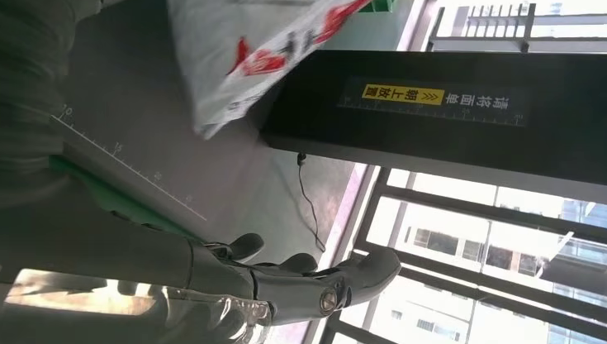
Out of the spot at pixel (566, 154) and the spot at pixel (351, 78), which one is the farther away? The spot at pixel (351, 78).
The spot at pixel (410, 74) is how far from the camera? 387 mm.
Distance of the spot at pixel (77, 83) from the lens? 243 mm.
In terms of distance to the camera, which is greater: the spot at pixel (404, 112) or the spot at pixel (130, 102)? The spot at pixel (404, 112).
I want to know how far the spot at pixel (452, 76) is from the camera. 364 mm.
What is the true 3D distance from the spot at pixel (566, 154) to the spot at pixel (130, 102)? 358 mm.
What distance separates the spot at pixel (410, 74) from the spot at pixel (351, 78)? 68 mm.
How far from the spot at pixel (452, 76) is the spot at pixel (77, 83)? 335 mm.
